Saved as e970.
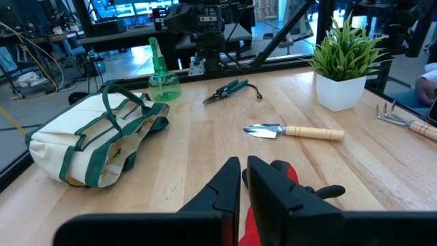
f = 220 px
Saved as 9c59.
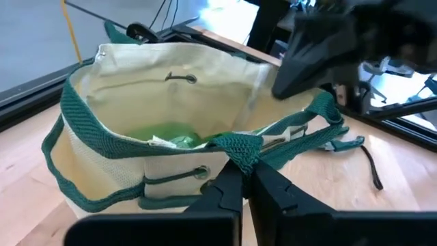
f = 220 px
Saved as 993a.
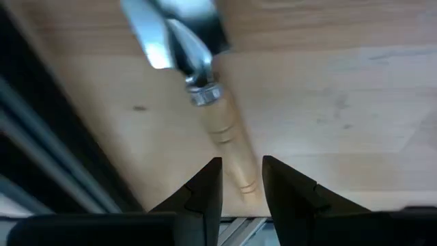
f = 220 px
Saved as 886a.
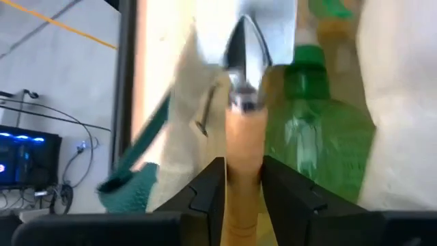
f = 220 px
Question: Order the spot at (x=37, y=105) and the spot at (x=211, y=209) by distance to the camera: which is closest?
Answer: the spot at (x=211, y=209)

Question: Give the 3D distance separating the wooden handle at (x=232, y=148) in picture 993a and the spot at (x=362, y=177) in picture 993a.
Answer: 100mm

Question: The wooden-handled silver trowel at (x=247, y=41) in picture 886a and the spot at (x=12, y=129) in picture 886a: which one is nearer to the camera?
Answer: the wooden-handled silver trowel at (x=247, y=41) in picture 886a

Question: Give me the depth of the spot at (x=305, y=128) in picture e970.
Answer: 379mm

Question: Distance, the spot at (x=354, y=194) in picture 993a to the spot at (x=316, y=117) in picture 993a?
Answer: 96mm

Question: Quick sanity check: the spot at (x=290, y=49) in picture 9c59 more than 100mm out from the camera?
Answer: yes

